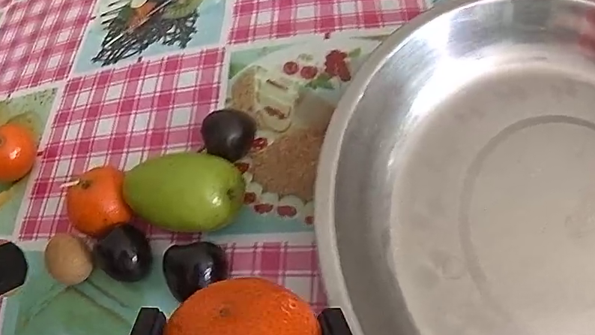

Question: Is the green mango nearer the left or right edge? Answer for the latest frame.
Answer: left

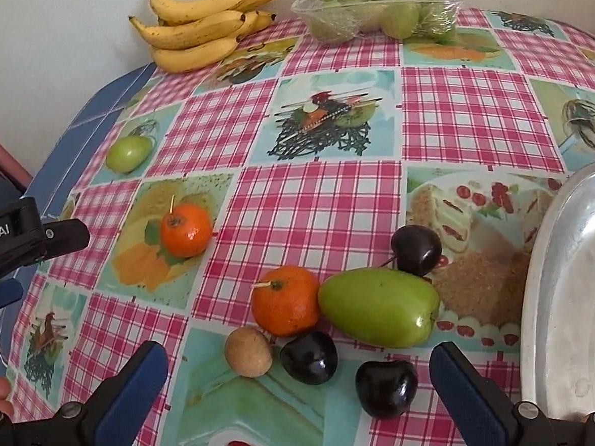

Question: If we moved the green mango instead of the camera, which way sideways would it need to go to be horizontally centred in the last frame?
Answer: left

